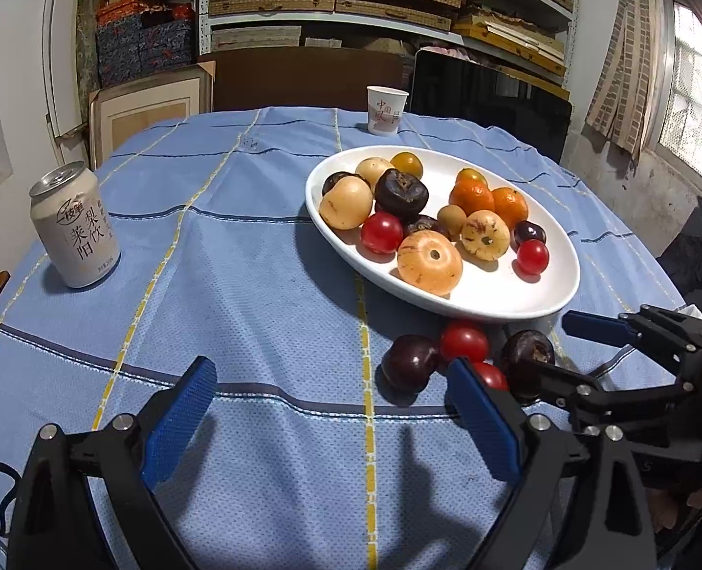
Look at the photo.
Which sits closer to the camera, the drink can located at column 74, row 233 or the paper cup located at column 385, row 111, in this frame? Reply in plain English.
Between the drink can located at column 74, row 233 and the paper cup located at column 385, row 111, the one closer to the camera is the drink can.

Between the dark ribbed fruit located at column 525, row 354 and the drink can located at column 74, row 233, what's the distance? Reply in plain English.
Measured point to point, the dark ribbed fruit located at column 525, row 354 and the drink can located at column 74, row 233 are 30.9 centimeters apart.

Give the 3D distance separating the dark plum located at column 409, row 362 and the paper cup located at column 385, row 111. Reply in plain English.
Between the dark plum located at column 409, row 362 and the paper cup located at column 385, row 111, the distance is 44.0 centimeters.

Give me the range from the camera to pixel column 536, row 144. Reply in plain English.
From where the picture was taken, pixel column 536, row 144 is about 127.9 centimeters away.

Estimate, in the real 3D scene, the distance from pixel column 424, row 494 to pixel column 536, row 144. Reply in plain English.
Going straight from pixel column 424, row 494 to pixel column 536, row 144 covers 174.3 centimeters.

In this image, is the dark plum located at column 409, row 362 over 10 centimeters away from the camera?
Yep

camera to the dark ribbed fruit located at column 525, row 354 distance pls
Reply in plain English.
Looking through the camera, the dark ribbed fruit located at column 525, row 354 is about 15.5 centimeters away.

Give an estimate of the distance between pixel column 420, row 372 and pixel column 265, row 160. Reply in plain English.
The estimated distance from pixel column 265, row 160 to pixel column 420, row 372 is 31.5 centimeters.

